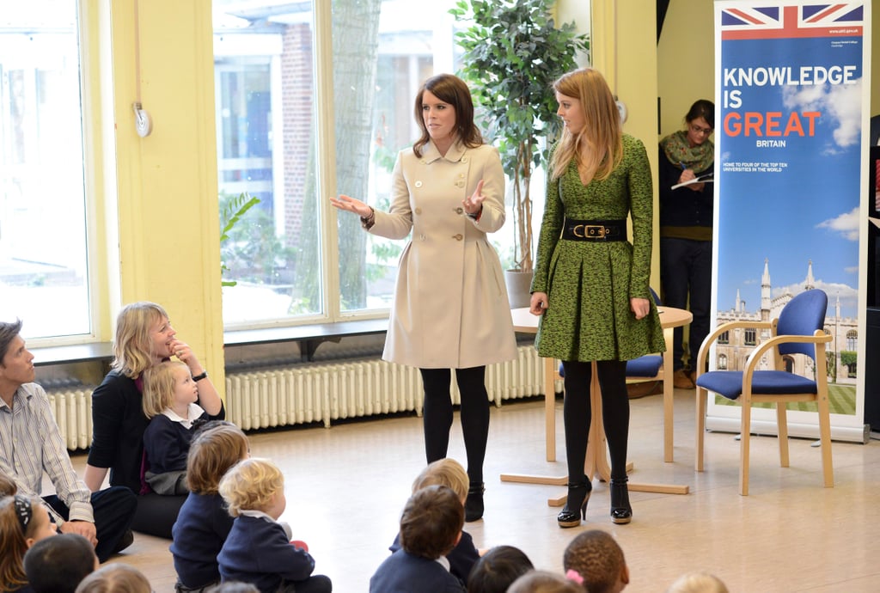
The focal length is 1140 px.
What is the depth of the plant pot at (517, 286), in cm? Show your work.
Endpoints: (518, 270), (518, 308)
Actual span ~ 22.4 cm
Span in pixels = 308 - 270 = 38 px
Distance from the camera = focal length * actual span / span in pixels = 1140 * 22.4 / 38 = 672.0 cm
